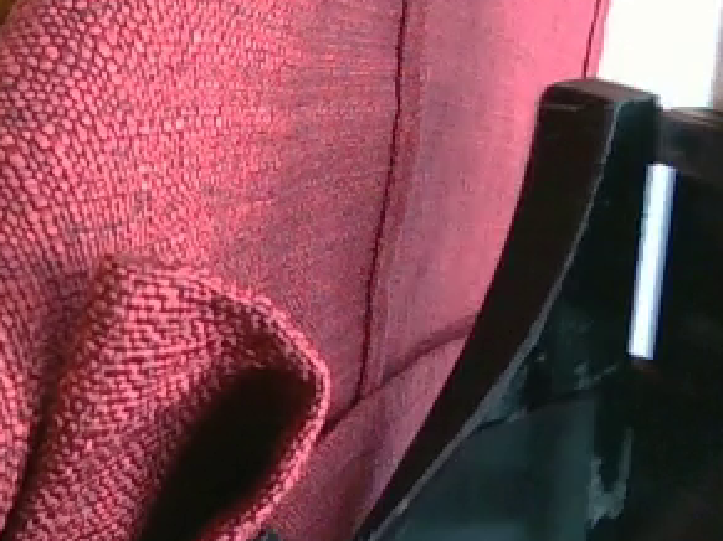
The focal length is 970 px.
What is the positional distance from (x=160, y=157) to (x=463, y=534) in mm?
89

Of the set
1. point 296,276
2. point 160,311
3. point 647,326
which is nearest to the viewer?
point 160,311

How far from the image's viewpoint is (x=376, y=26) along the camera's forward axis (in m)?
0.159

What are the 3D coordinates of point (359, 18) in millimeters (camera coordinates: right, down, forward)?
(-1, -37, 152)

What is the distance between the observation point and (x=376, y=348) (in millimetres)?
180

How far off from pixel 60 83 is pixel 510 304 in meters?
0.096

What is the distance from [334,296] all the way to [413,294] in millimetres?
39

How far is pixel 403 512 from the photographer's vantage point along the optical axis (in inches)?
6.08

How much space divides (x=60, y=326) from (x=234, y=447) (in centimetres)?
3.0

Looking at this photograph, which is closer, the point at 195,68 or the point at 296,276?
the point at 195,68

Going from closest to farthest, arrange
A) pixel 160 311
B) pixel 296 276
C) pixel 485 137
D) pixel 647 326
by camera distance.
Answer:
pixel 160 311 → pixel 296 276 → pixel 647 326 → pixel 485 137

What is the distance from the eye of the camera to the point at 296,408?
0.111 m

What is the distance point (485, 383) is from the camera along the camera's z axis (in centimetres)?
16.0

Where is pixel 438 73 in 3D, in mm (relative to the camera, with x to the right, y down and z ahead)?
(14, -36, 189)

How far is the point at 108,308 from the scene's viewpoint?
0.089 m

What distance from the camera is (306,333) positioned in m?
0.150

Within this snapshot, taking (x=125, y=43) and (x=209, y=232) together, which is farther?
(x=209, y=232)

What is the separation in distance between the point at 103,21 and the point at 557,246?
90mm

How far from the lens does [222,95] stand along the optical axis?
0.116 metres

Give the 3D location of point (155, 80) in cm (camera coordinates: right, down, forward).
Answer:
(-2.1, -1.9, 10.1)

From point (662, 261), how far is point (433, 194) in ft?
0.160

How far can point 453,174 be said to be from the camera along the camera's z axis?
0.206m

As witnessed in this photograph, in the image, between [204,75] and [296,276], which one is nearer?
[204,75]
